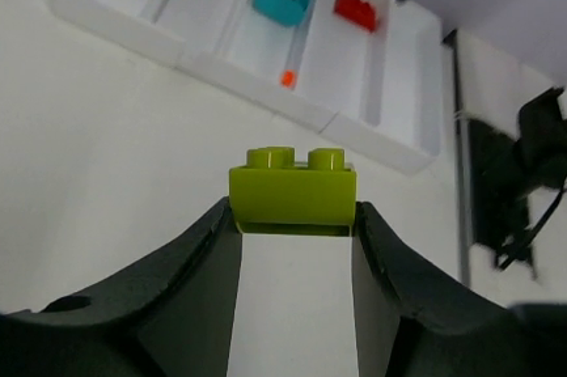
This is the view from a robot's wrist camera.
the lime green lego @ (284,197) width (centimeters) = 3.1
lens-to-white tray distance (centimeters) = 63.5
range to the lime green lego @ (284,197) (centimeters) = 12.7
